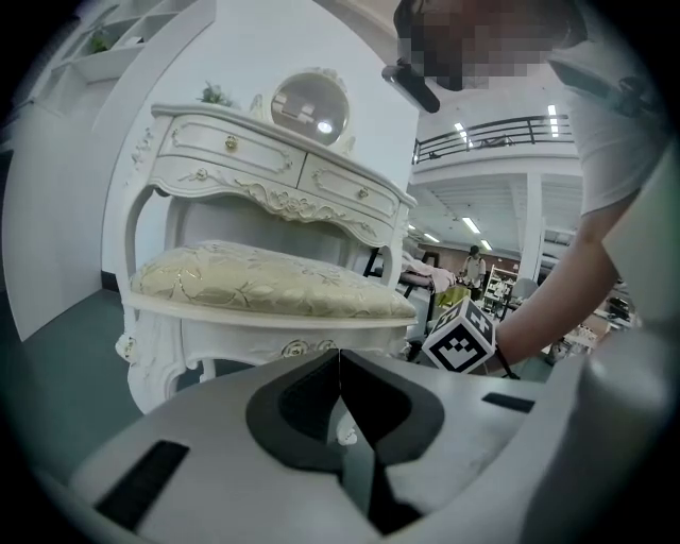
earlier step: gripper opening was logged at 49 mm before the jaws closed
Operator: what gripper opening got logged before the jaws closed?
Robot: it was logged at 49 mm.
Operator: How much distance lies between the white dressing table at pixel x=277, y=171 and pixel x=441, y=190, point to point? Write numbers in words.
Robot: Four thousand one hundred fifty-nine millimetres
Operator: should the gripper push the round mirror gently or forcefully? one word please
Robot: gently
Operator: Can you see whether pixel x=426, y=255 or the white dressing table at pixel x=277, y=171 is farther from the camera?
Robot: Pixel x=426, y=255
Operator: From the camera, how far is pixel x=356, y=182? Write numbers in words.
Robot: Four hundred eighty-two millimetres
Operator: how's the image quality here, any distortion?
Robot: it's a bit soft, with strong fisheye distortion and dark corners around the edges.
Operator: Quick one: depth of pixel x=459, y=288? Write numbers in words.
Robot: Two thousand seven hundred fourteen millimetres
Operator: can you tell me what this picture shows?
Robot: a gripper's view of an ornate white vanity with a mirror and a padded floral seat, with a person reaching in on the right wearing a cube with black and white markers near their wrist.
